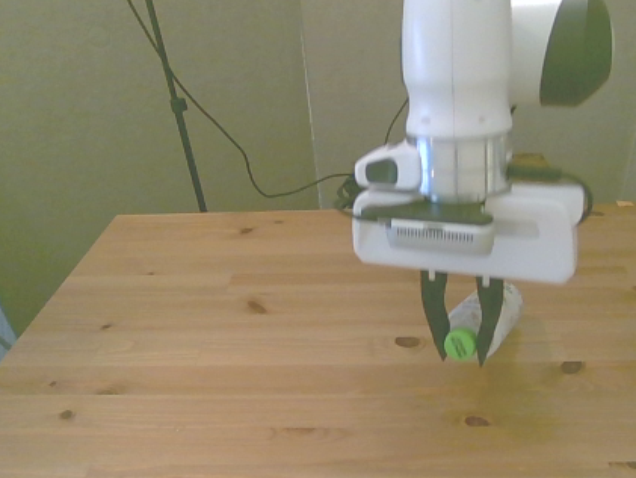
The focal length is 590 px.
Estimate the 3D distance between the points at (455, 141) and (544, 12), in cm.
14.6
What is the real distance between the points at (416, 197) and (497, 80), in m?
0.119
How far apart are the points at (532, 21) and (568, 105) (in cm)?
7.9
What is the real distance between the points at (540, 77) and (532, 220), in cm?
12.5
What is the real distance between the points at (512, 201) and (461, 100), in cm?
9.3
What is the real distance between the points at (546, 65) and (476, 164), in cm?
11.5
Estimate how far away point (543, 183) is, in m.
0.478
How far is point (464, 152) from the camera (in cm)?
45.7
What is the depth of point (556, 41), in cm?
48.9
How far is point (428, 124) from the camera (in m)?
0.460
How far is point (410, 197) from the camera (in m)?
0.505
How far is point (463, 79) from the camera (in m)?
0.436
